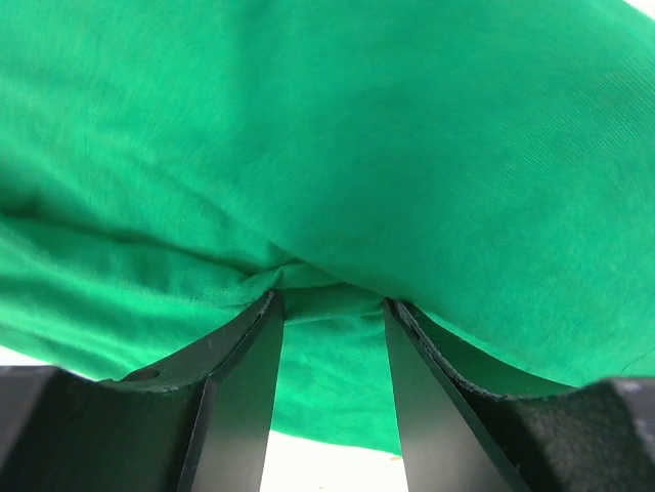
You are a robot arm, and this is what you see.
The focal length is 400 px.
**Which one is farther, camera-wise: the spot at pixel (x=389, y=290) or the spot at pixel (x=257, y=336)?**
spot at pixel (x=389, y=290)

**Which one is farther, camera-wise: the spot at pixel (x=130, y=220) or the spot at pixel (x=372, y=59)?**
spot at pixel (x=130, y=220)

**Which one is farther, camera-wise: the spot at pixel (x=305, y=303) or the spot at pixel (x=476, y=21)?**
spot at pixel (x=305, y=303)

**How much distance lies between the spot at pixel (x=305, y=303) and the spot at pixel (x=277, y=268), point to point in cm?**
1.7

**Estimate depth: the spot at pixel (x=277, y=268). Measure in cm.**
14.2

